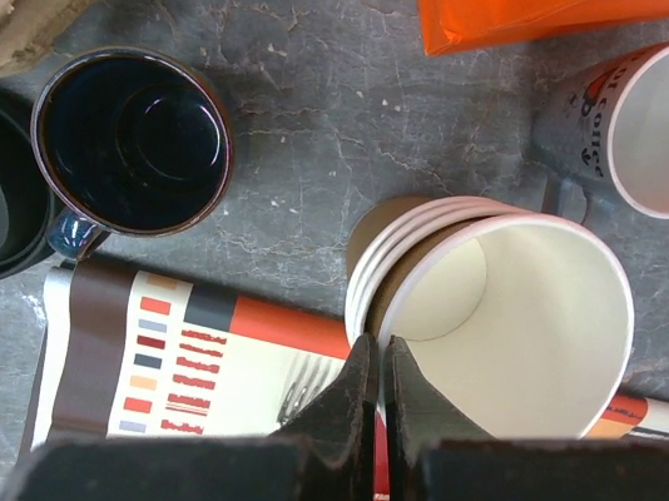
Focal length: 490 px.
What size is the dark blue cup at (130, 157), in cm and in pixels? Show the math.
Physical size ≈ 6.2 cm
Edge pixels: (100, 49), (152, 234)
Apparent size = √((152 - 100)² + (234 - 49)²) = 192 px
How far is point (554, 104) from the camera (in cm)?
24.2
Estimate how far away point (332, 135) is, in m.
0.253
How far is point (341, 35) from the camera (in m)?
0.239
